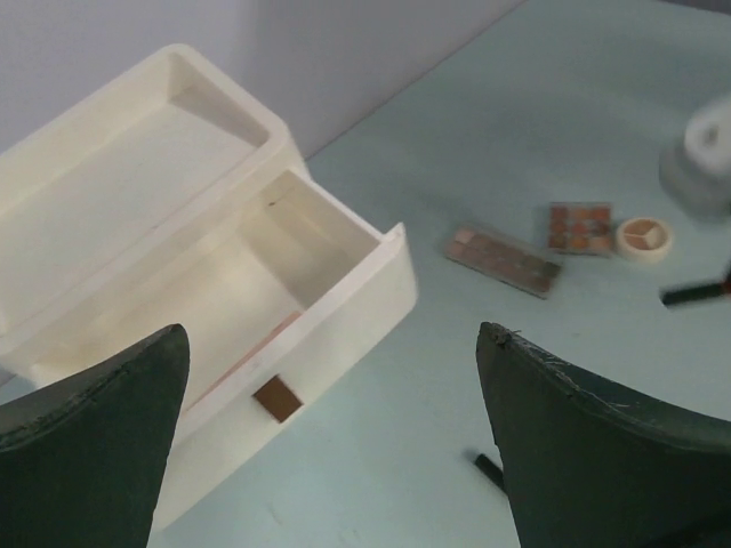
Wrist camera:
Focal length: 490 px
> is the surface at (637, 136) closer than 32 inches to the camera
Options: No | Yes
Yes
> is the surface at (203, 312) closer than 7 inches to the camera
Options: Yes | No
No
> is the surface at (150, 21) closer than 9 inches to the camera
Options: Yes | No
No
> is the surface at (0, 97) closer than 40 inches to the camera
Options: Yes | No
Yes
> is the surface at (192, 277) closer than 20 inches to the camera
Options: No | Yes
Yes
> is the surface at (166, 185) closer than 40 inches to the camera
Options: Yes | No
Yes
